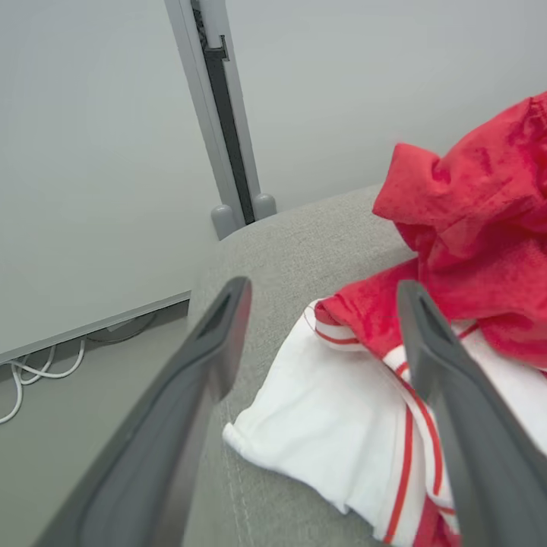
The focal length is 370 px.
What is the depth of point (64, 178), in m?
0.54
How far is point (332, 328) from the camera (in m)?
0.22
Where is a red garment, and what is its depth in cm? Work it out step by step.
Pixel: (530, 215)
Edge pixels: (457, 143), (544, 371)
Apparent size = √((544 - 457)² + (371 - 143)²) = 244 px
Actual size ≈ 12.5 cm
Distance = focal length · actual size / apparent size = 370 · 12.5 / 244 = 19.0 cm
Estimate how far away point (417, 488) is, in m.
0.16
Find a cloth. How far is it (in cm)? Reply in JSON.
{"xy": [334, 428], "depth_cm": 20.3}
